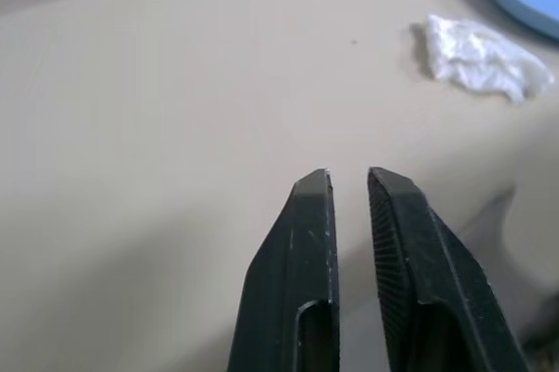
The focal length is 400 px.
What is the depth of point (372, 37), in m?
0.32
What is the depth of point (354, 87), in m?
0.28
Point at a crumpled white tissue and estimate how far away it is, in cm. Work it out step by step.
Location: (482, 58)
Edges: (425, 41), (553, 83)
Span in pixels = √((553 - 425)² + (83 - 41)²) = 135 px
Real span ≈ 10.0 cm
Depth = focal length · real span / span in pixels = 400 · 10.0 / 135 = 29.6 cm
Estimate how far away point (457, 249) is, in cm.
6.8
